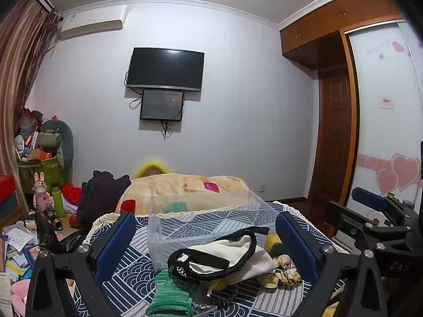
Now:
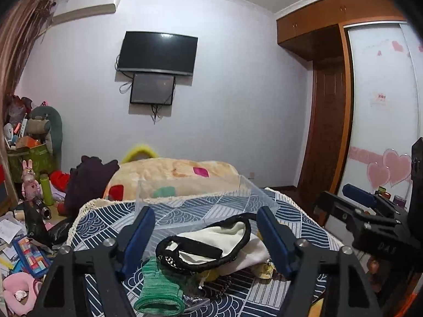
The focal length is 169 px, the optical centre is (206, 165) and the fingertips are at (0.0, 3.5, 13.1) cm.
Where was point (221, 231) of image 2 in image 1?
[229, 244]
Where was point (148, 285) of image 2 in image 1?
[160, 292]
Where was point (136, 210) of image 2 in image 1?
[148, 225]
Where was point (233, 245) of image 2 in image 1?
[239, 256]
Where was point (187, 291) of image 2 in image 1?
[196, 299]
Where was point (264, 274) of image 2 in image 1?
[270, 284]
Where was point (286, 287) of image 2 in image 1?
[290, 295]
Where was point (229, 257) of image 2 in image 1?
[235, 267]
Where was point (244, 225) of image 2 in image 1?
[250, 238]
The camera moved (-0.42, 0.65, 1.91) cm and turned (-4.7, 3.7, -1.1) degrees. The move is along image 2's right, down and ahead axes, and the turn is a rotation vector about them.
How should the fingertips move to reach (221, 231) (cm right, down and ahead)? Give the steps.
Match in image 1: (229, 244)
Lens distortion: small
Corrected for the turn = (229, 244) rotated by (4.7, -3.7, 1.1) degrees = (216, 228)
Disparity in x = 216 - 221 = -5 px, too small to triangulate
Depth: about 21.6 cm
Right of the camera: about 2.0 cm
Down from the camera: about 9.0 cm
From the fingertips = (right, down, depth) - fingertips = (2.0, 9.0, 21.6) - (0.0, 3.5, 13.1) = (2.0, 5.5, 8.5) cm
Would closing now pinch that exact spot? no
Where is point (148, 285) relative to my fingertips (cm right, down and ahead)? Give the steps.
Match in image 1: (160, 292)
Lens distortion: too large to triangulate
Depth: about 15.3 cm
Right of the camera: about -6.8 cm
Down from the camera: about 14.2 cm
From the fingertips = (right, down, depth) - fingertips = (-6.8, 14.2, 15.3) - (0.0, 3.5, 13.1) = (-6.8, 10.7, 2.2) cm
Would closing now pinch that exact spot? no
